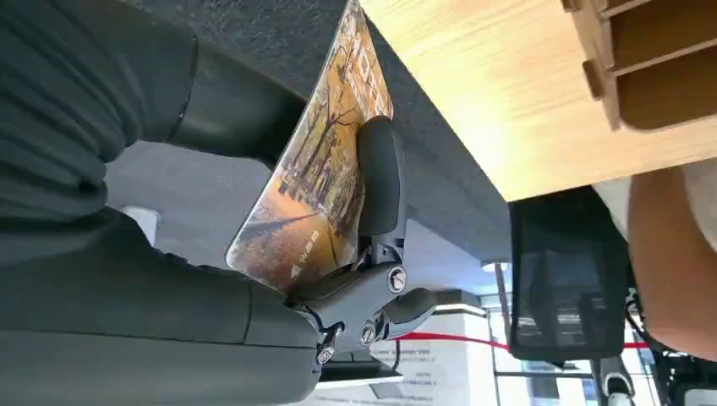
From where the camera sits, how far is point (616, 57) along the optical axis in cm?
15.4

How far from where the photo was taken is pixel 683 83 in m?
0.16

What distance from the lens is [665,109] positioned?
0.16 meters

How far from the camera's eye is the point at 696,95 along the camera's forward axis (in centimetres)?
15.6

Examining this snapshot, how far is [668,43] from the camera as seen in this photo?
5.69 inches
